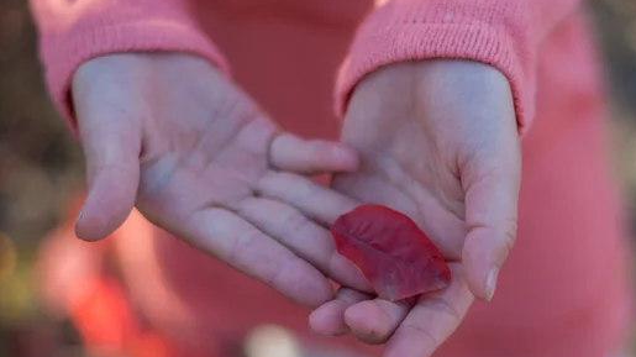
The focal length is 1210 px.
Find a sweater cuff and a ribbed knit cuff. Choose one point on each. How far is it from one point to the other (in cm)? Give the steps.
Sweater cuff: pixel (436, 47), depth ≈ 47.2 cm
Ribbed knit cuff: pixel (117, 42), depth ≈ 50.0 cm
Gap across the image ≈ 13.0 cm
Depth gap = 50.0 − 47.2 = 2.8 cm
Distance = √(gap across the image² + depth gap²) = √(13.0² + 2.8²) = 13.3 cm
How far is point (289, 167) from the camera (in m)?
0.519
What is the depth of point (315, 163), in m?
0.502
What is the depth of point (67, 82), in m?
0.501
